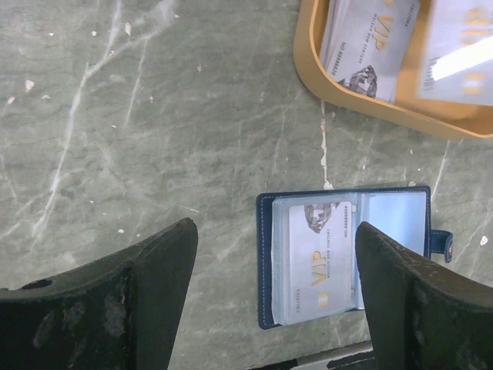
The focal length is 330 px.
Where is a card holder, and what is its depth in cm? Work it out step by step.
Position in the image: (309, 220)
Opposite edges: (350, 189), (356, 310)
Size in pixels = sqrt((356 - 350)**2 + (310 - 189)**2) = 121 px
True size ~ 9.9 cm
Depth = focal length * true size / size in pixels = 330 * 9.9 / 121 = 27.0 cm
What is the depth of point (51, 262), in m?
0.207
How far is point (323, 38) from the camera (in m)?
0.232
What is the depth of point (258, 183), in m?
0.247
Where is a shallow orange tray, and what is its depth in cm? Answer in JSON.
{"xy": [467, 123], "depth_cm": 28.5}
